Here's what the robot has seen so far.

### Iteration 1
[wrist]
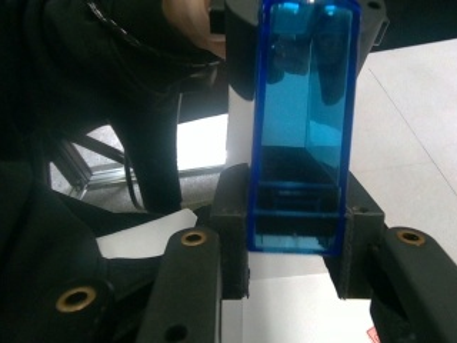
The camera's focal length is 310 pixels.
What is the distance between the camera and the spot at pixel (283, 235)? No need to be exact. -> 3 inches
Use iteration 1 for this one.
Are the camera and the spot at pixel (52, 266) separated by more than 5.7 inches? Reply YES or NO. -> YES
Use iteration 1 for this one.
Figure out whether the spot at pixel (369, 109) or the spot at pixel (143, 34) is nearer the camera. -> the spot at pixel (143, 34)

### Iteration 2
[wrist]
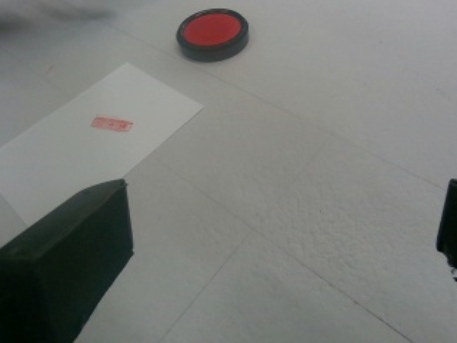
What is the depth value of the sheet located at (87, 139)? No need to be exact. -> 10 inches
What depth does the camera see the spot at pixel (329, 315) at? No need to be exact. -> 6 inches
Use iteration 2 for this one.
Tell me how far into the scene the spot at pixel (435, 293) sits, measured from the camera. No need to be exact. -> 6 inches
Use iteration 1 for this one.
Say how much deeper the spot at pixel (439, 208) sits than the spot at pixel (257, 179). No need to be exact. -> 6 inches
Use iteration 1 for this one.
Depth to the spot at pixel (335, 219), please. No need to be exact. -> 3 inches
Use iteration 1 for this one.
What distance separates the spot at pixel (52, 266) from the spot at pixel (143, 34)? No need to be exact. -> 8 inches
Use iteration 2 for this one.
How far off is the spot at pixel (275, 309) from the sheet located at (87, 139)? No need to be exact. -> 7 inches
